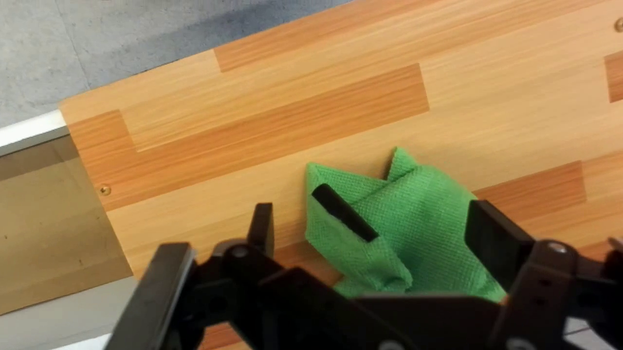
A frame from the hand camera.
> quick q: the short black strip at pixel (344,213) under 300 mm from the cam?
yes
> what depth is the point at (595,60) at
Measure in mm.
about 211 mm
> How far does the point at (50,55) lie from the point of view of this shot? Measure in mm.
about 772 mm
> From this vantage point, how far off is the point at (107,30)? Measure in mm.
about 756 mm
